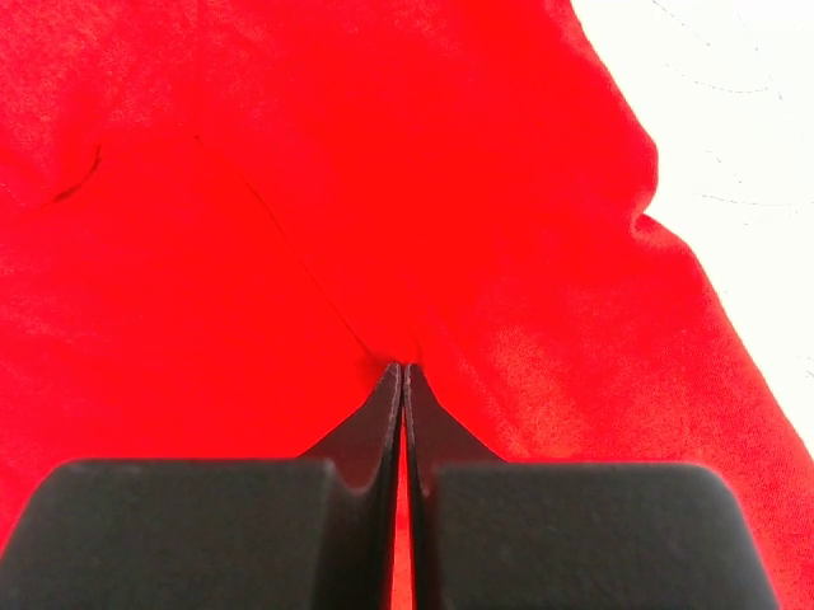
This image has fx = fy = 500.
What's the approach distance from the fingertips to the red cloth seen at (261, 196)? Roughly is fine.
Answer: Estimated 4cm.
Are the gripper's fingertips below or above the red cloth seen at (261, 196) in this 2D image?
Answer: In the 2D image, the gripper's fingertips are below the red cloth seen at (261, 196).
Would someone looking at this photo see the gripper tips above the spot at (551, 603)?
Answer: Yes.
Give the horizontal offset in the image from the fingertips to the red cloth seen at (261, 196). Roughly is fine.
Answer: Around 4cm left.
